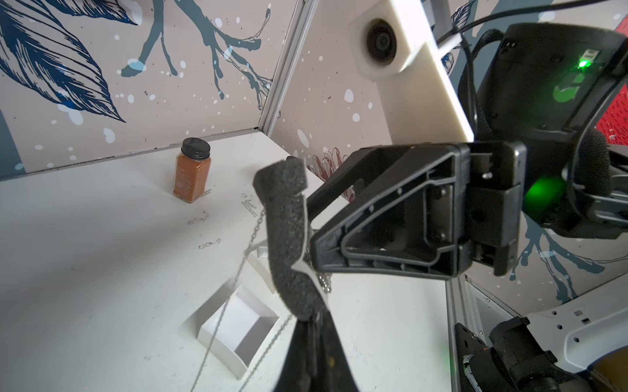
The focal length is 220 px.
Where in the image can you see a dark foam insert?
[285, 237]

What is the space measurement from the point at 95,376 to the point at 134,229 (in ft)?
0.572

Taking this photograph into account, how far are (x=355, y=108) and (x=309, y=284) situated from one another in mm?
644

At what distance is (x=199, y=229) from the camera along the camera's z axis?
38.3 cm

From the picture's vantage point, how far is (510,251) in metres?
0.109

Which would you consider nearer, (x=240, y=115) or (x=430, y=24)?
(x=430, y=24)

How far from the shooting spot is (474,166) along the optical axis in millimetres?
113

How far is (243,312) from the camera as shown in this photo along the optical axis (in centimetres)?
31.9

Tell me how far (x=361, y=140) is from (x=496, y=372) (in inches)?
21.70

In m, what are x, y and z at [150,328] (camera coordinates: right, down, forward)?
(-0.191, 0.151, 0.261)

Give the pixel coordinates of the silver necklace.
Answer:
(240, 269)

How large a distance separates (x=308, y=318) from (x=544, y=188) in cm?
21.0

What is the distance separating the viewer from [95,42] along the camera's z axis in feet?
1.094

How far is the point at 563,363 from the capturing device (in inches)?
11.73

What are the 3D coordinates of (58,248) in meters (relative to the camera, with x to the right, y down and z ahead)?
(-0.318, 0.066, 0.275)

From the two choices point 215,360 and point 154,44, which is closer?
point 215,360

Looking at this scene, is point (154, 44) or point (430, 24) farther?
point (154, 44)

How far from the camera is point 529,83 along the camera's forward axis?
0.460 feet

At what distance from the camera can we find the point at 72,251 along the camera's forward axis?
0.916 feet
